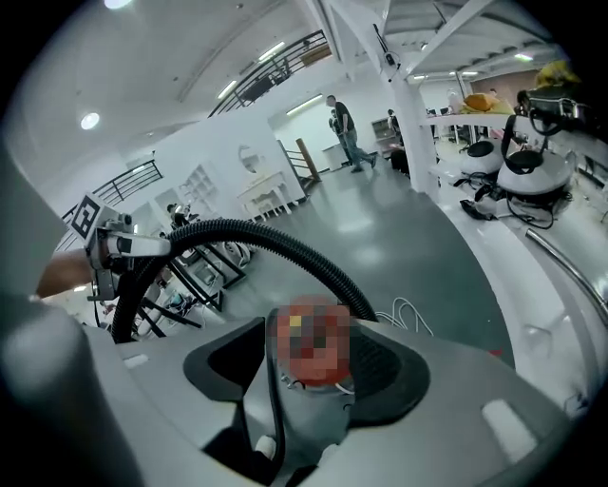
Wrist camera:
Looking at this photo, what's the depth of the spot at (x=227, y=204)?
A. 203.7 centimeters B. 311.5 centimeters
B.
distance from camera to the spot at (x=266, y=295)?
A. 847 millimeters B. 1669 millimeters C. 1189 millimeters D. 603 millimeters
C.
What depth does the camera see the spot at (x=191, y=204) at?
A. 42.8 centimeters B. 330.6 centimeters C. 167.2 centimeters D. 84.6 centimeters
B.
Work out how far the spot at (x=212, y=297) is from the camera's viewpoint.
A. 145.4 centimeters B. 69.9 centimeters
A.
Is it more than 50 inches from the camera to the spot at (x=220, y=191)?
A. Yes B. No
A.
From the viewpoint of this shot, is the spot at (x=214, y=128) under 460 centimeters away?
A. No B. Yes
B.
